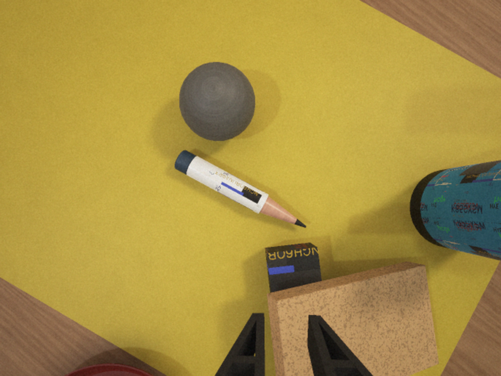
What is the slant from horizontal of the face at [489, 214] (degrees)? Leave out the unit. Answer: 90
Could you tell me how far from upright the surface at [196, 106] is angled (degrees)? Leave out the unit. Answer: 55
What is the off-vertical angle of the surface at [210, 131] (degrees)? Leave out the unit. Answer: 24
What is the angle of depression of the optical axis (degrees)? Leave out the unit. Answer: 87
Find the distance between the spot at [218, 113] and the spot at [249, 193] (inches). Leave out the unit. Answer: 2.6
